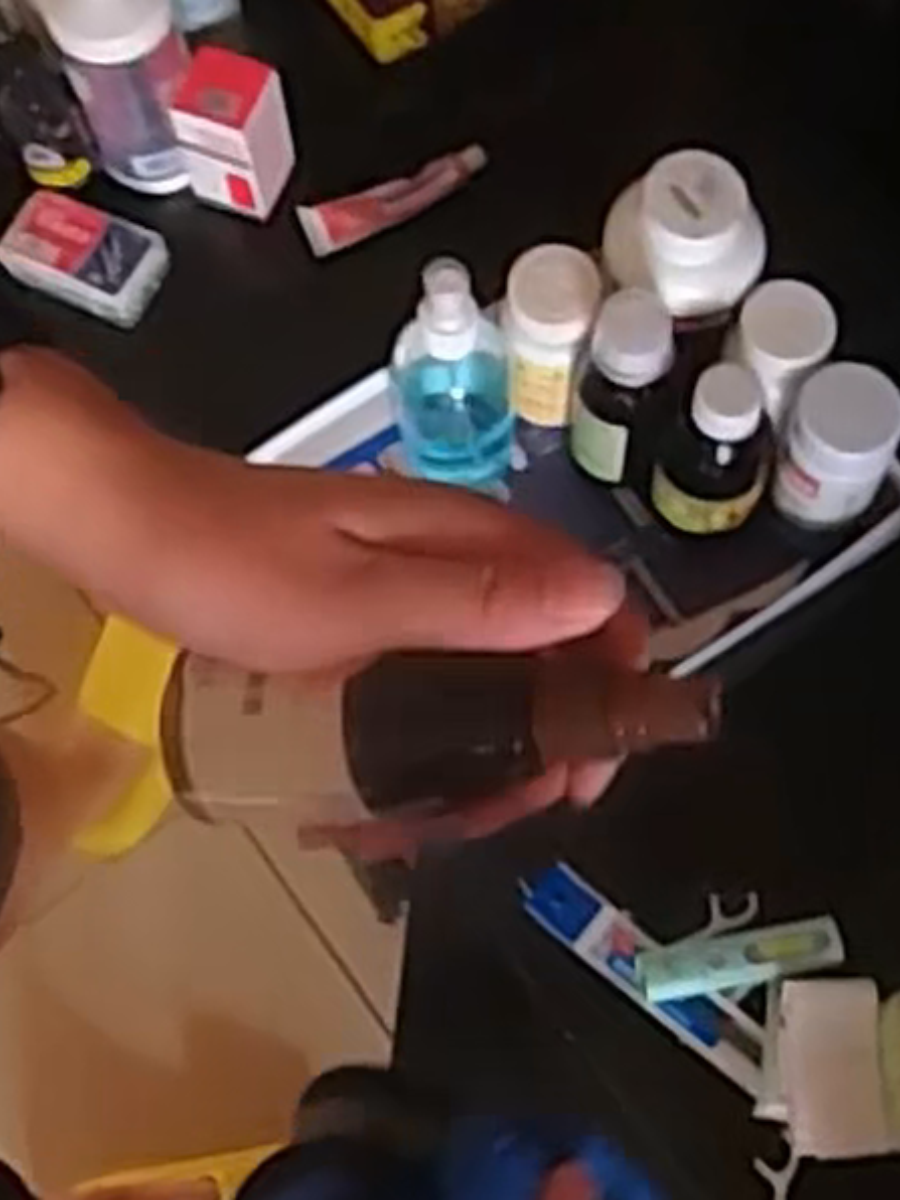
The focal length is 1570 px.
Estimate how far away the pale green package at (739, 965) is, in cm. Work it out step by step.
Edge pixels: (637, 977), (844, 944)
True size ~ 9.3 cm
Size in the image = sqrt((844 - 637)**2 + (977 - 944)**2) = 210 px
Depth = focal length * true size / size in the image = 1570 * 9.3 / 210 = 69.5 cm
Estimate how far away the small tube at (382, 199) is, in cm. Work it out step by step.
Edge pixels: (301, 229), (485, 164)
True size ~ 10.6 cm
Size in the image = sqrt((485 - 301)**2 + (229 - 164)**2) = 195 px
Depth = focal length * true size / size in the image = 1570 * 10.6 / 195 = 85.3 cm
